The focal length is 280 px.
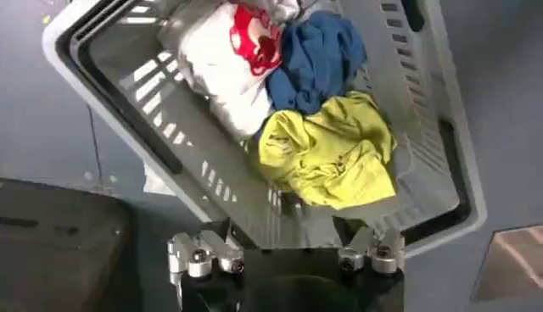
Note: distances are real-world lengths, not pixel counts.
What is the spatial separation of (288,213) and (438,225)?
207 mm

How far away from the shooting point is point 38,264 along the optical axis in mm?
381

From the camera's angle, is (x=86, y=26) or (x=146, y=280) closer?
(x=86, y=26)

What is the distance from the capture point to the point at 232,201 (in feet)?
1.111

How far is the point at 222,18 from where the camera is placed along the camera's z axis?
0.289 m

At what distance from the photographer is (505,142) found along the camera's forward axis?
46.4 cm

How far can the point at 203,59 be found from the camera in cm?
30.7

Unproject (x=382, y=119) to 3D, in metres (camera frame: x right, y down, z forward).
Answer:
(0.151, -0.050, 0.375)

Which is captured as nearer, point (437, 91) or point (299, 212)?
point (437, 91)

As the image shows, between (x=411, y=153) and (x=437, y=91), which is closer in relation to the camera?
(x=437, y=91)

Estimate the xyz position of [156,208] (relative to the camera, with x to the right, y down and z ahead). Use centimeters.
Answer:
(-20.9, 9.6, 51.5)

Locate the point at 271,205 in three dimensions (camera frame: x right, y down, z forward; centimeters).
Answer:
(0.3, 7.5, 42.4)

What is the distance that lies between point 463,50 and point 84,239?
626mm

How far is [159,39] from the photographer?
1.036ft

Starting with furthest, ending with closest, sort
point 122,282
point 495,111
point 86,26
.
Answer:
point 122,282
point 495,111
point 86,26

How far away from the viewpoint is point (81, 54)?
21.9 cm

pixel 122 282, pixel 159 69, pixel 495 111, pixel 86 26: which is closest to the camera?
pixel 86 26

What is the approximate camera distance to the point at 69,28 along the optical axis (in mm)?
200

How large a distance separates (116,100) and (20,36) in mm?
261

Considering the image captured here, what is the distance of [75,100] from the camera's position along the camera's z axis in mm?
412

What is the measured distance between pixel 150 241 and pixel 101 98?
15.84 inches

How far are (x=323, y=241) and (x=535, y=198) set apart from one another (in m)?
0.448

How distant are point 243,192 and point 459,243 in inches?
19.65
